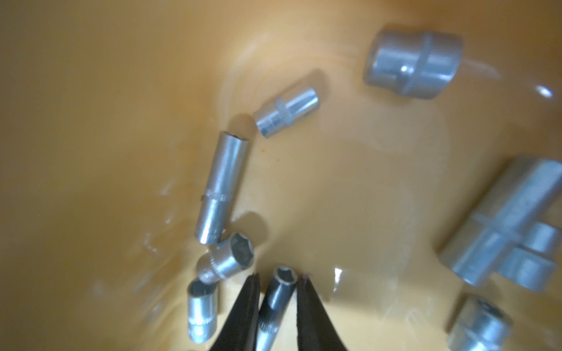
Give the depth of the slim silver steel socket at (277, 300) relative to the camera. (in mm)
90
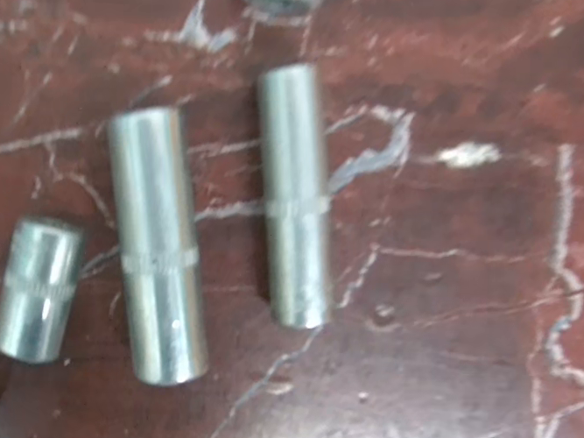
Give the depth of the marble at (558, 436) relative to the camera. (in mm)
143
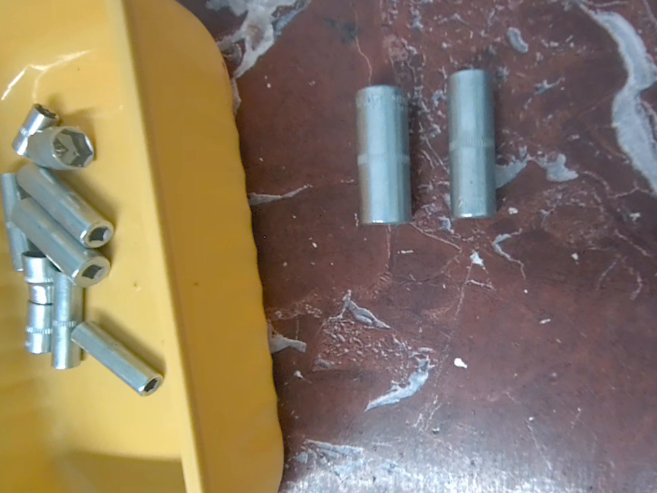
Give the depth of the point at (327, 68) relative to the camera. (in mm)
200
